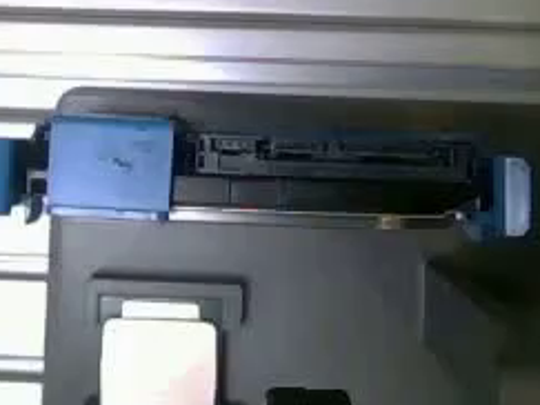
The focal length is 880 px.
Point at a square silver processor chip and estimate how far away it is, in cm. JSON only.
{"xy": [158, 359], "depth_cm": 32.0}
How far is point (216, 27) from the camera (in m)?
0.347
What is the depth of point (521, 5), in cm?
34.5
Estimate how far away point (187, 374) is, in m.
0.319
